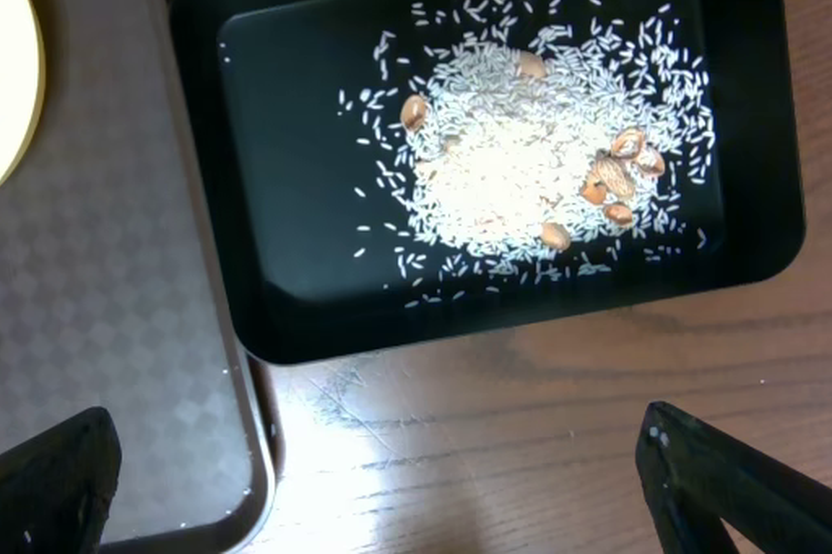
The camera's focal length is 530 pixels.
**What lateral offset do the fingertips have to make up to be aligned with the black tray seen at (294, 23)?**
left 3.9cm

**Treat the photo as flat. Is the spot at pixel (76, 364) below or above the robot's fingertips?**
above

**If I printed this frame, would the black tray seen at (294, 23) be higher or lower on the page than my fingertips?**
higher

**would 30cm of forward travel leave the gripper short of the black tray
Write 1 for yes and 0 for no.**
0

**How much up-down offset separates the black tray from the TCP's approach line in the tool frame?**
up 6.9cm

